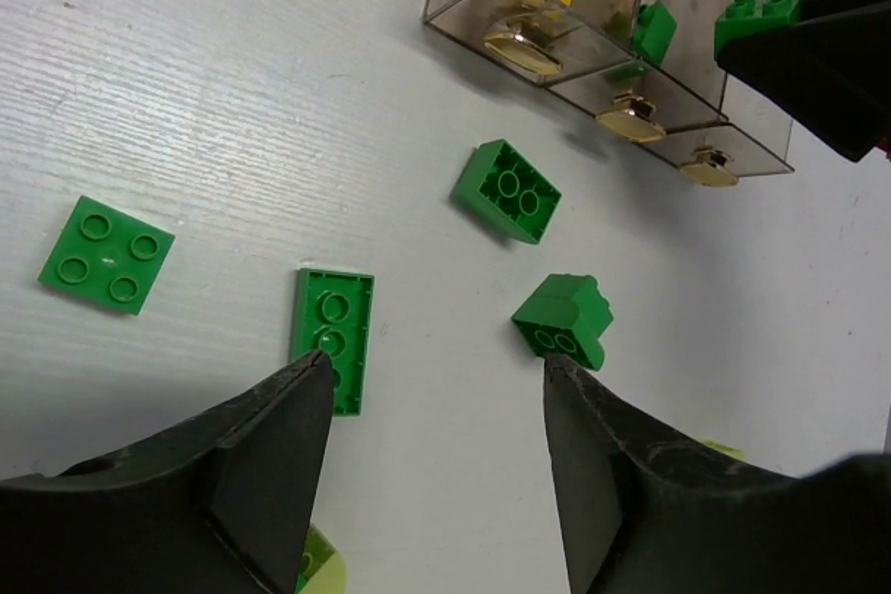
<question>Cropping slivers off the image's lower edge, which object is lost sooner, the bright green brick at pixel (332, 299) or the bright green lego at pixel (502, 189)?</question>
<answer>the bright green brick</answer>
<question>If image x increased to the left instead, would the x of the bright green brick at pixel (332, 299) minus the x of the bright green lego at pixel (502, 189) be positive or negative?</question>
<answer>positive</answer>
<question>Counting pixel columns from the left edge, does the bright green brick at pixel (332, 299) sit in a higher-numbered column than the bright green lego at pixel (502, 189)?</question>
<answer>no</answer>
